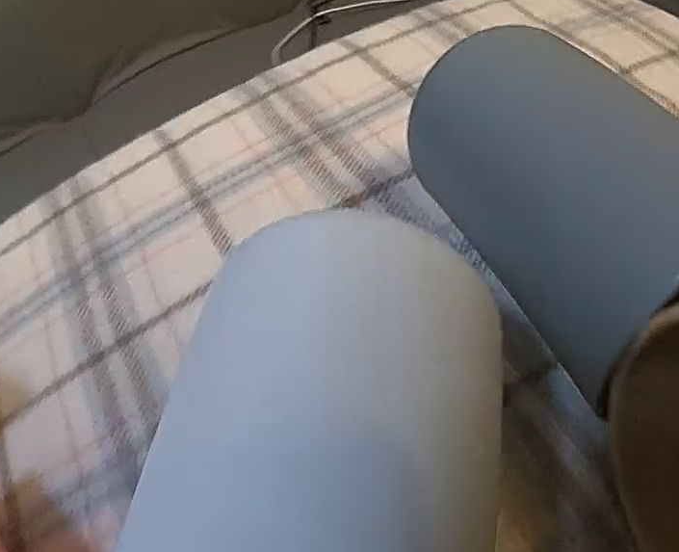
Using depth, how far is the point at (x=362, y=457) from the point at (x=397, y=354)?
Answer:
About 2.0cm
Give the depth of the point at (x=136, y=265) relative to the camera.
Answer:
About 21.9cm
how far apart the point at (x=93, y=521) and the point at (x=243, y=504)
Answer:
About 10.5cm
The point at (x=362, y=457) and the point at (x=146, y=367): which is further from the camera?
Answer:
The point at (x=146, y=367)
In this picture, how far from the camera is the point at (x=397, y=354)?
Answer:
About 9.5cm
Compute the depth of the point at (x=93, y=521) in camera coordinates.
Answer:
About 15.3cm
